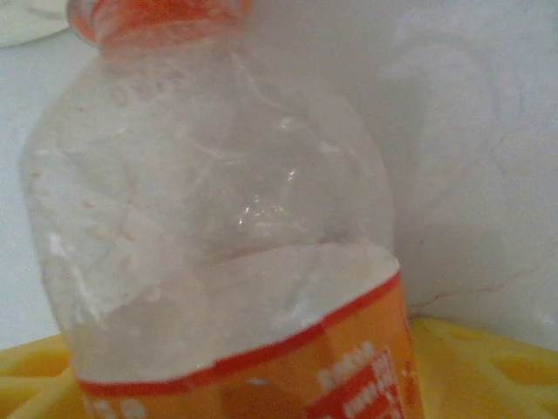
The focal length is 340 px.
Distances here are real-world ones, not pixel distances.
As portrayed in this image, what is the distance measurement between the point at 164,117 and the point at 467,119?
74 millimetres

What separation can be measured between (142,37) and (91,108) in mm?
25

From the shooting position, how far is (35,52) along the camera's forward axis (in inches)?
3.79

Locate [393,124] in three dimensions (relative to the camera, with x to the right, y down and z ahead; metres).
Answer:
(0.027, -0.020, 0.079)

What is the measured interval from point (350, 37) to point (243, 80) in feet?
0.093

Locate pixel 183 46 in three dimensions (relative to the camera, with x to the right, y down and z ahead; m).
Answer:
(-0.025, -0.043, 0.090)

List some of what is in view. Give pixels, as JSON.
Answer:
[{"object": "bottle", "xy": [231, 227]}]

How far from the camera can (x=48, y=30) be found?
9.3 cm

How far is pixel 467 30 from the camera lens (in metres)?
0.072

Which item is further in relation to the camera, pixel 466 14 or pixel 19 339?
pixel 19 339

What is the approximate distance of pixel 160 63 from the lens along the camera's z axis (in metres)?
0.092

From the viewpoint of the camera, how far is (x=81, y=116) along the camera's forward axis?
0.098 meters

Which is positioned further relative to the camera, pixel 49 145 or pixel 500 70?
pixel 49 145

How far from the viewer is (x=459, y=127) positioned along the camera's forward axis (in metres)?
0.077

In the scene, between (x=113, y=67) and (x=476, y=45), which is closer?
(x=476, y=45)

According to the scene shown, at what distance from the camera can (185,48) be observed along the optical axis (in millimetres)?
90

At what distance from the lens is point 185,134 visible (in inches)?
3.55

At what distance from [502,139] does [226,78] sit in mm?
68
